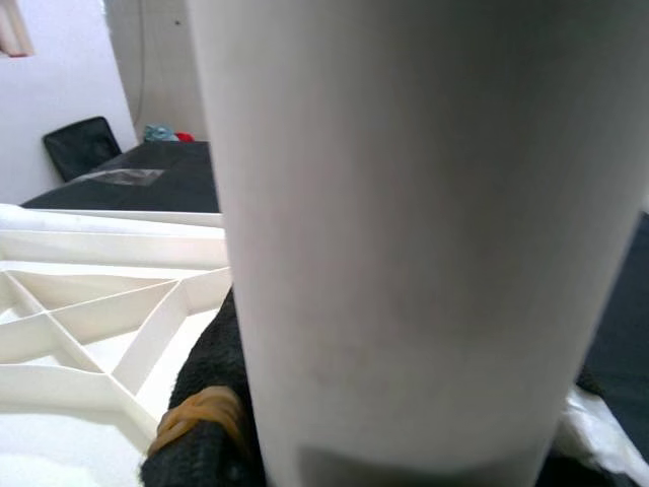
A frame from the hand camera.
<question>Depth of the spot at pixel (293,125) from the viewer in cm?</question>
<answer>Approx. 5.0cm</answer>
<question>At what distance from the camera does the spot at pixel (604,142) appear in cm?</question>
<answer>Approx. 4.9cm</answer>
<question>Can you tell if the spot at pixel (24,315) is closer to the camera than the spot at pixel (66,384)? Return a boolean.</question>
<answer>False</answer>
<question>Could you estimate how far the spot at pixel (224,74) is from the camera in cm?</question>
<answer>Approx. 5.3cm</answer>
